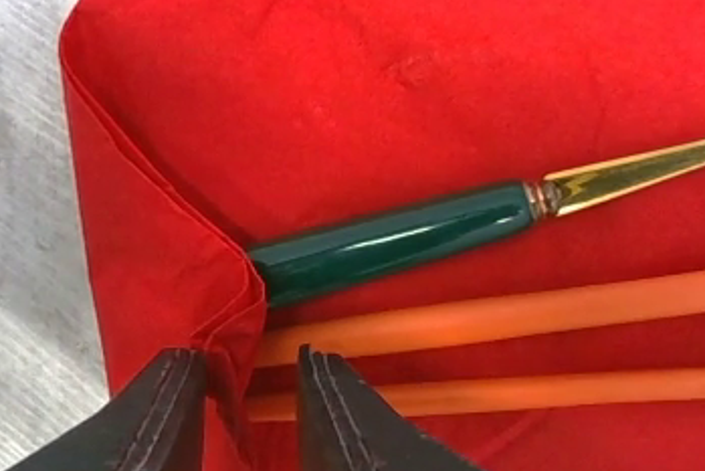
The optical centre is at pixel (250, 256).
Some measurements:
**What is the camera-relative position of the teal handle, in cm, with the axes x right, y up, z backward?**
1.0, -0.2, -15.7

